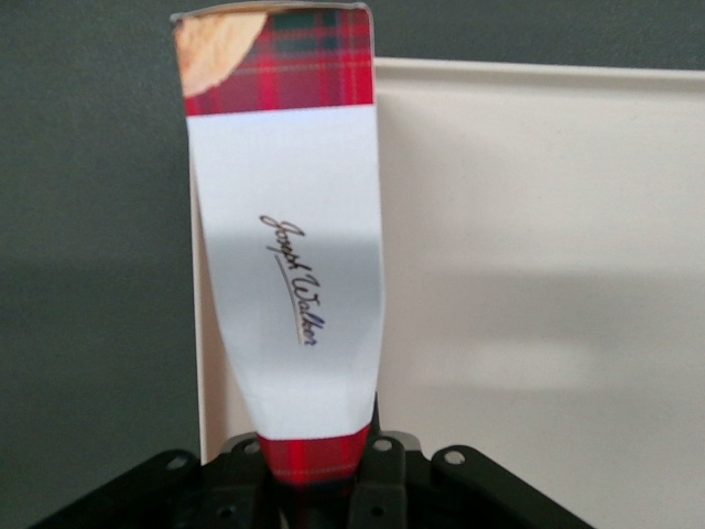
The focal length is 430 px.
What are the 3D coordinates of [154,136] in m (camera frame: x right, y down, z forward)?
(-0.086, -0.057, 0.181)

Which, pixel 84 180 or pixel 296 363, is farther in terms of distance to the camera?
pixel 84 180

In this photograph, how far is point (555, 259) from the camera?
190 mm

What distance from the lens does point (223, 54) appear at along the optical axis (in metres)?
0.091

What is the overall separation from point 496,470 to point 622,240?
13.5 cm

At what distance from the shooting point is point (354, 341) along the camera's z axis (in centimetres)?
11.0

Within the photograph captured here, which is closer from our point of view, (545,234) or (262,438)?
(262,438)

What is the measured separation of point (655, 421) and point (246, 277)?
0.700 ft

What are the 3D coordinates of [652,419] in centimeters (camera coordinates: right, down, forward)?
(14.4, 7.2, 20.6)

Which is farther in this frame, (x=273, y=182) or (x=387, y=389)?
(x=387, y=389)

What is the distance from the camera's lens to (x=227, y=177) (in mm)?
99

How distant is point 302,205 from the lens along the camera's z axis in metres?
0.101

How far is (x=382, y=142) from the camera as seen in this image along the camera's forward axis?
18.1 cm

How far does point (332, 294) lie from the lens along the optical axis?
0.106m

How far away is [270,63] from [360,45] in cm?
2.0

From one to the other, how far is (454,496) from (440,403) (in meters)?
0.105

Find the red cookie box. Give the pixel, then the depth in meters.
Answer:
(290,254), 0.103 meters

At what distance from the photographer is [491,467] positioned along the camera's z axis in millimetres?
104
